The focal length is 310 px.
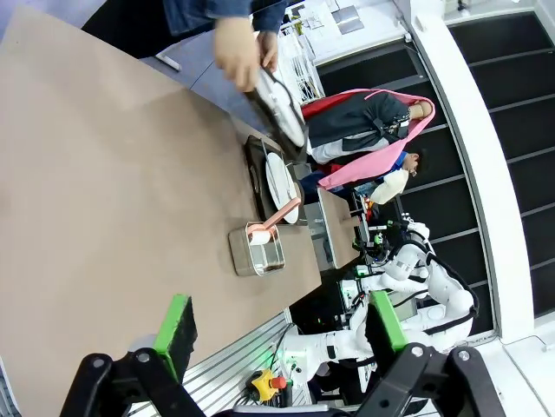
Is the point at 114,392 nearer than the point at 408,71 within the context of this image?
Yes

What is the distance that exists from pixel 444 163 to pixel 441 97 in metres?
1.06

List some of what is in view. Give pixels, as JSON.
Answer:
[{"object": "steel pan", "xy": [257, 252]}, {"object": "raised tray", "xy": [286, 113]}]

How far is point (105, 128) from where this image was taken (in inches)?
17.39

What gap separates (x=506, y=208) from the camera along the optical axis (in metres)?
3.73

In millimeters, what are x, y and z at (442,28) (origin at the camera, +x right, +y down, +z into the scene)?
(2744, -3058, 4076)

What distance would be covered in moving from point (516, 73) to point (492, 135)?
1277 millimetres

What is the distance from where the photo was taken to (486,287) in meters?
4.04

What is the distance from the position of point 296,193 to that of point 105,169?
0.86m

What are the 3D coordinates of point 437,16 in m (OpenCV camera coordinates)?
(2.669, -3.258, 4.040)

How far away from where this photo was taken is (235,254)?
2.269 feet

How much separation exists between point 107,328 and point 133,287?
0.08 meters

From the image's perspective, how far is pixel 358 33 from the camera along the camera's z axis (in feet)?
15.07

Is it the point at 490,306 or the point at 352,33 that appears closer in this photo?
the point at 490,306

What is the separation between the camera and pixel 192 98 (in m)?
0.71

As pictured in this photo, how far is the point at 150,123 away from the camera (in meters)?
0.55

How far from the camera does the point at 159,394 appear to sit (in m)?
0.09

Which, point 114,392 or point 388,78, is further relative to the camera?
point 388,78
